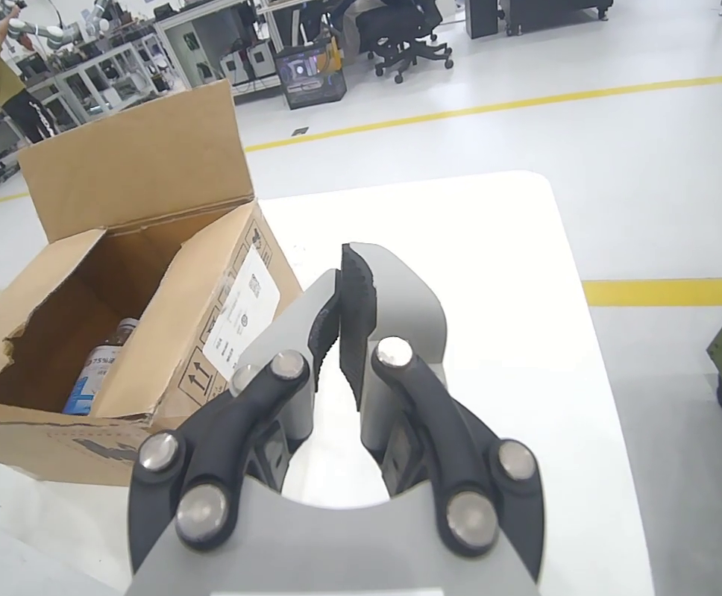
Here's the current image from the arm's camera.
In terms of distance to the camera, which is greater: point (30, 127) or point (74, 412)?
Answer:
Point (30, 127)
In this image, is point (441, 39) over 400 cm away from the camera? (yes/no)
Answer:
No
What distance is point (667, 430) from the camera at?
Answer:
About 79.5 cm
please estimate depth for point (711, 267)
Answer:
About 102.0 cm
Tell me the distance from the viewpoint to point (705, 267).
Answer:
About 102.5 cm
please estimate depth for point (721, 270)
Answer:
About 100.6 cm
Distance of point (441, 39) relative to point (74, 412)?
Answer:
About 384.5 cm
